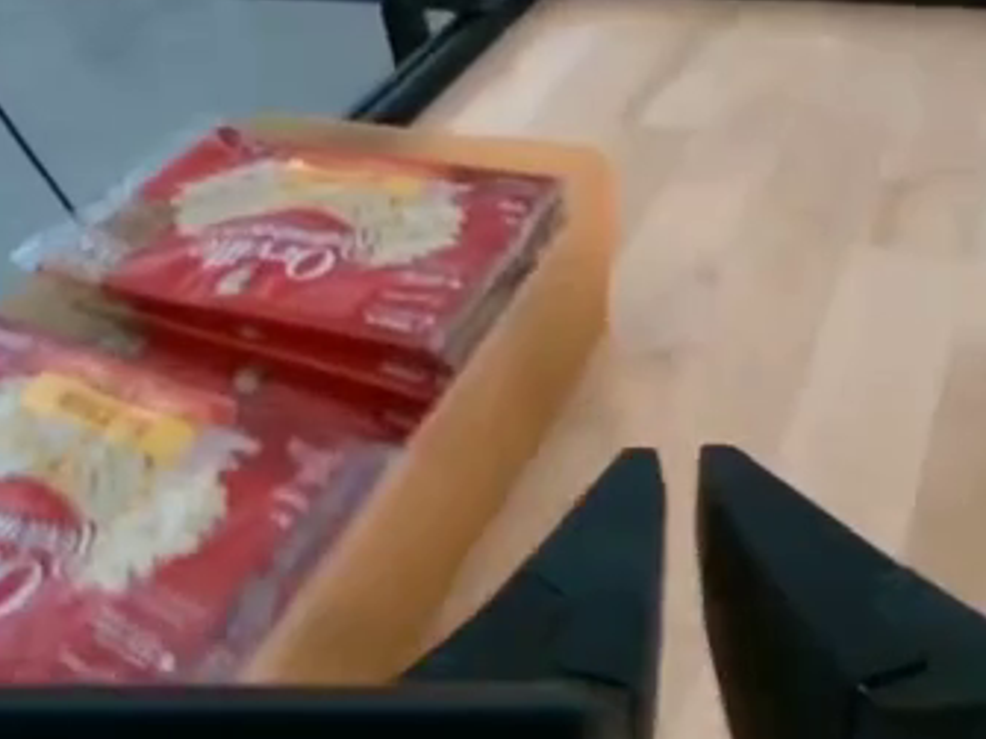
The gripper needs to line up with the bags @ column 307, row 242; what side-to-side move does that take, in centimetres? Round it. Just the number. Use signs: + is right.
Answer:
-11
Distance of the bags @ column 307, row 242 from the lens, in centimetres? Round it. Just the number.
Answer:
33
